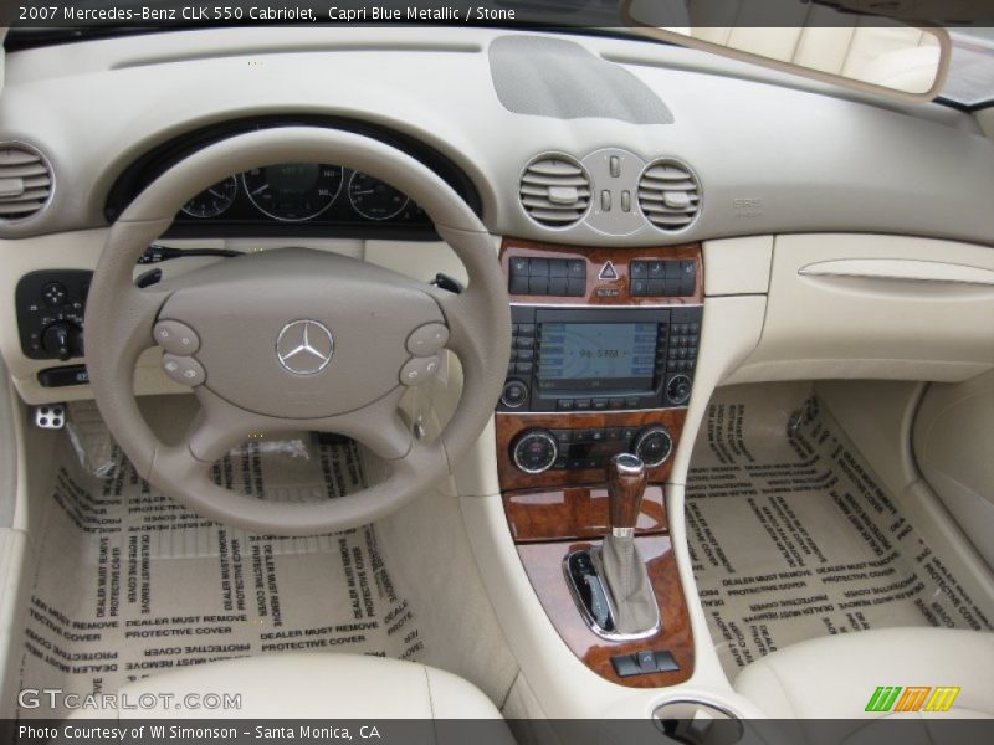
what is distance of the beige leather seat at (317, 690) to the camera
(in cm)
151.8
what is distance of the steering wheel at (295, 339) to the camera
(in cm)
143.2
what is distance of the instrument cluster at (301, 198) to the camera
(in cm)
161.0
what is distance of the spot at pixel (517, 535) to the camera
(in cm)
169.2
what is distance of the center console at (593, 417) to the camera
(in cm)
170.3
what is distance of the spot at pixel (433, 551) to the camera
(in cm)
187.0
